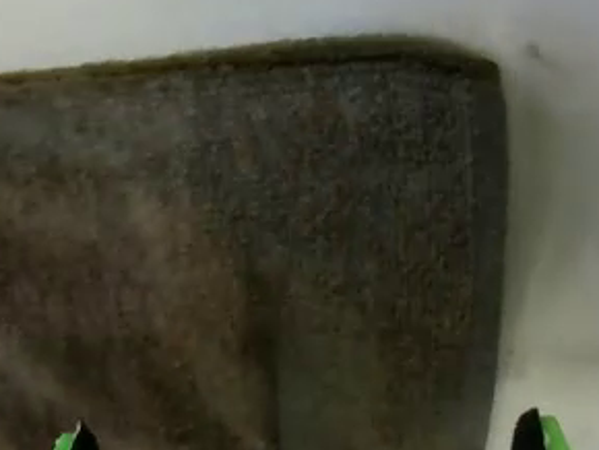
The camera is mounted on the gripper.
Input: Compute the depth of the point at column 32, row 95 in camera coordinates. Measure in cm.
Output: 14.2
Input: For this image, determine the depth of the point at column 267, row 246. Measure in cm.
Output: 14.8
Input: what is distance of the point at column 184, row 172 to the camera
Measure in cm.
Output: 14.5
